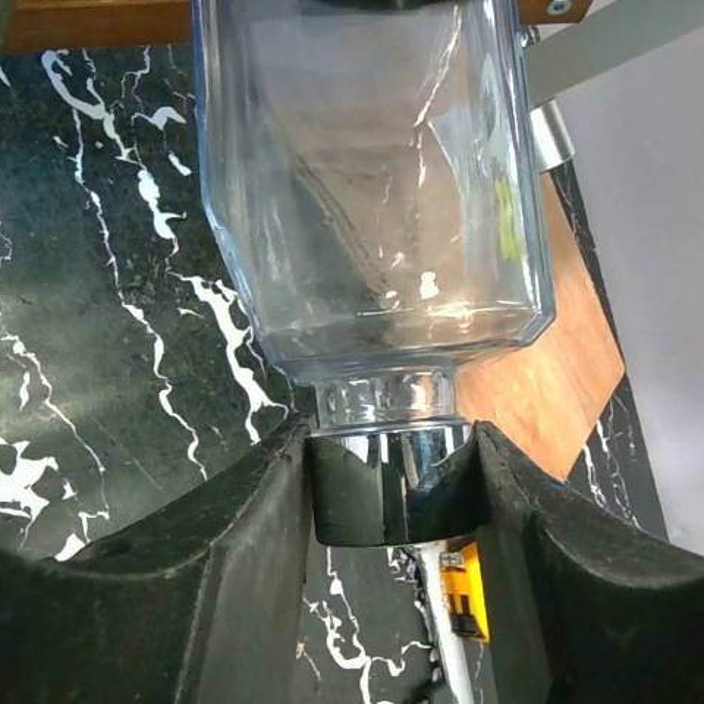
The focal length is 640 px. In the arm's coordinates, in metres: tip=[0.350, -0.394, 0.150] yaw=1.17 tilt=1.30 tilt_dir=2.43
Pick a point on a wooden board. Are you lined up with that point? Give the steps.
Wooden board: at (540, 392)
Where the gripper would land if it went straight down: (131, 471)
Gap right in the picture ≈ 0.274 m
Gap up in the picture ≈ 0.075 m
Picture right, in the arm's axes = (cos(yaw), sin(yaw)) = (cos(1.17), sin(1.17)) = (0.390, 0.921)
Picture up, in the arm's axes = (-sin(yaw), cos(yaw)) = (-0.921, 0.390)
Move = gap right · picture right + gap up · picture up = 0.274 · (0.390, 0.921) + 0.075 · (-0.921, 0.390) = (0.038, 0.282) m
New position = tip + move = (0.350, -0.394) + (0.038, 0.282) = (0.388, -0.112) m
Length of the move = √(0.038² + 0.282²) = 0.285 m
Lined up (within 0.02 m)? 0.285 ≥ 0.02, so no
